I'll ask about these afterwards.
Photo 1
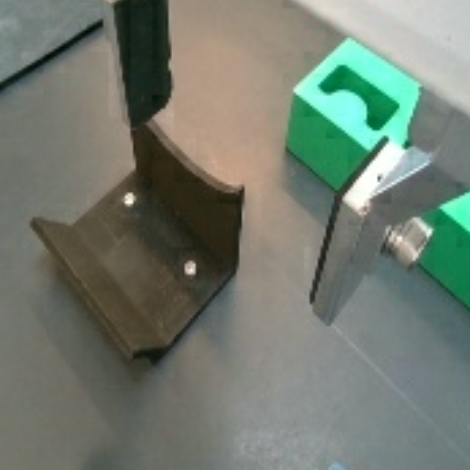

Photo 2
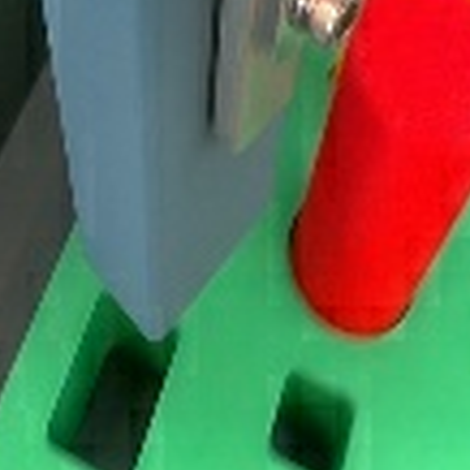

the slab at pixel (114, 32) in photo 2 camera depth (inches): 4.5
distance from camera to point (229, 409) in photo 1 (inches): 11.4
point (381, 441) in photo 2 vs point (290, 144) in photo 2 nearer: point (381, 441) in photo 2
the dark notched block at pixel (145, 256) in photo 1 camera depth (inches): 13.3
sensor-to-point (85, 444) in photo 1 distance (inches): 10.7
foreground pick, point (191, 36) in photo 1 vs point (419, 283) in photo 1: point (419, 283) in photo 1
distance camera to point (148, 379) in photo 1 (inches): 11.7
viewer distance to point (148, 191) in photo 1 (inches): 14.6
